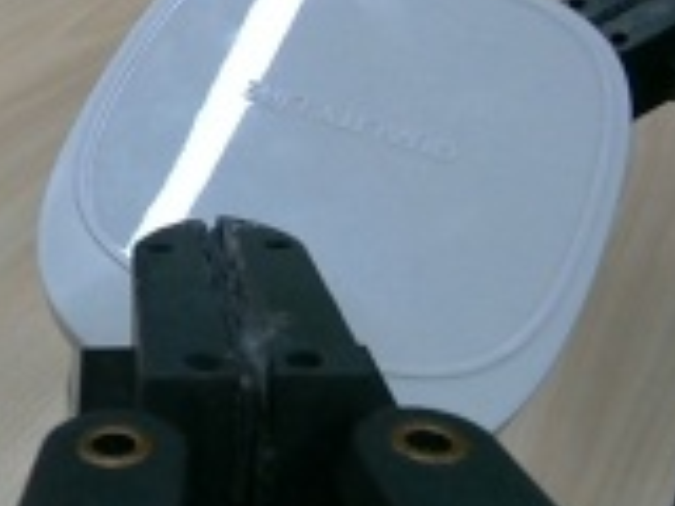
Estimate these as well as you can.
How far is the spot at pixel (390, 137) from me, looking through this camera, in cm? 14.4 centimeters
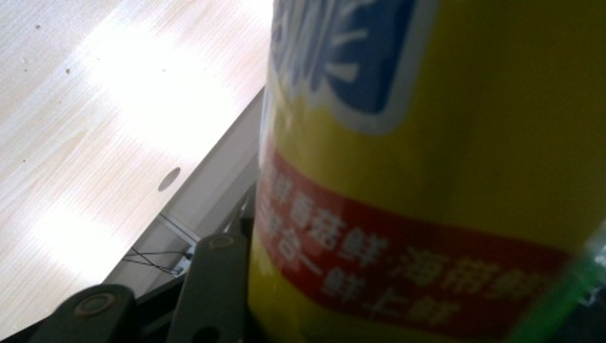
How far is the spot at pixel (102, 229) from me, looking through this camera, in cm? 33.2 centimeters
